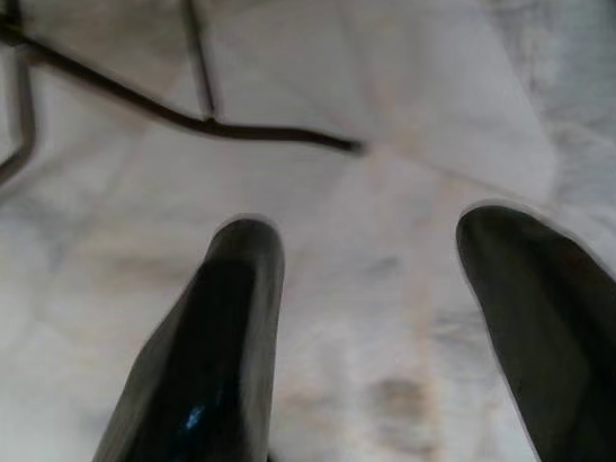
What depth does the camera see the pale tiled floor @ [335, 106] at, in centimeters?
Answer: About 78.5 centimeters
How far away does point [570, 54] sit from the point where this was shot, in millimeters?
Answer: About 791 millimeters
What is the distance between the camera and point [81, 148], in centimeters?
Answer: About 78.4 centimeters
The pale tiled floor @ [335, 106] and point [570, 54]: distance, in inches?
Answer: About 17.2 inches
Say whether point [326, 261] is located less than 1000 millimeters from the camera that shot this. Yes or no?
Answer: Yes
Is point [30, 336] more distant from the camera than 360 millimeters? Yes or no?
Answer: Yes
